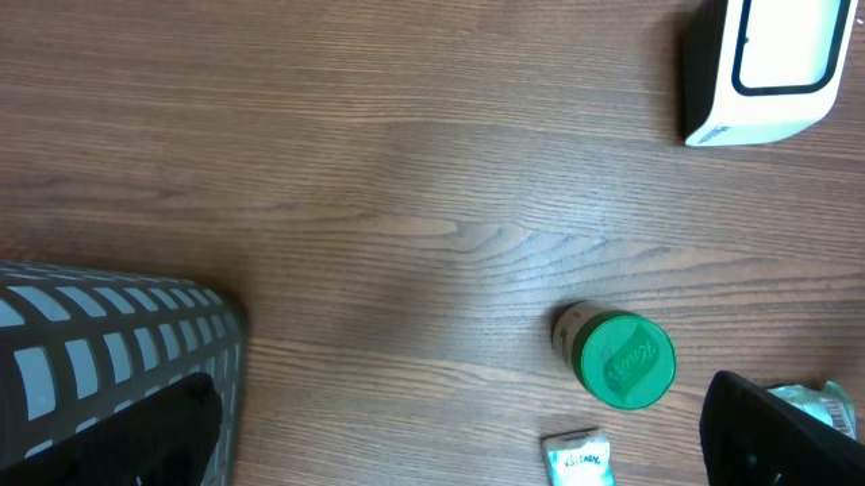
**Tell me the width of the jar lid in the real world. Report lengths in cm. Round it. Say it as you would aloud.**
Seven centimetres.

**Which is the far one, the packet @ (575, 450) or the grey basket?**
The packet.

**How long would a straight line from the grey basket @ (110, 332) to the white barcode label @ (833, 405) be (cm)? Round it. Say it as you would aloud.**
Fifty centimetres.

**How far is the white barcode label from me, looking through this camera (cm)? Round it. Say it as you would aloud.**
Thirty-five centimetres.

